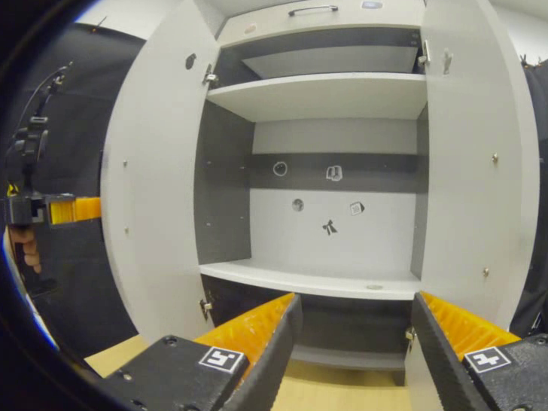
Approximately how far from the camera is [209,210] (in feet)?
1.909

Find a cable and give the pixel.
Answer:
[29, 101]

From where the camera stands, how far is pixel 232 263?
62.6 centimetres

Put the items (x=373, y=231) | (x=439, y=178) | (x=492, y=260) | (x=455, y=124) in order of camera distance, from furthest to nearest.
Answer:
(x=373, y=231) → (x=439, y=178) → (x=455, y=124) → (x=492, y=260)

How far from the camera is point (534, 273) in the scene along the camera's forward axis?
51.8 centimetres

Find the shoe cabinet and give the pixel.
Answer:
(321, 17)

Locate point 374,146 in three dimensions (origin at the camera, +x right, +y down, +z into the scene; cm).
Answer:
(26.0, -18.2, 58.3)

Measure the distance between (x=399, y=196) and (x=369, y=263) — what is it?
23.6 cm

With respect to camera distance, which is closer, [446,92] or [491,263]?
[491,263]

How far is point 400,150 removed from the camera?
0.552m

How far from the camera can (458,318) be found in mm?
86

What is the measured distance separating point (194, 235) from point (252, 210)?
0.891ft

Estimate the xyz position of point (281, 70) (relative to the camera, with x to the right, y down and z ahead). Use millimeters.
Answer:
(-12, -439, 605)

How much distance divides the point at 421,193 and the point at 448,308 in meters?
0.459

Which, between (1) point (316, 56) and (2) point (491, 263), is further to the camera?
(1) point (316, 56)

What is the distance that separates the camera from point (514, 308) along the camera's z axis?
3.22 inches

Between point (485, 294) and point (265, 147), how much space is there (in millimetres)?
697

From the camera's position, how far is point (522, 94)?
0.237 feet

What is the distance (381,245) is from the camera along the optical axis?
60.6 cm
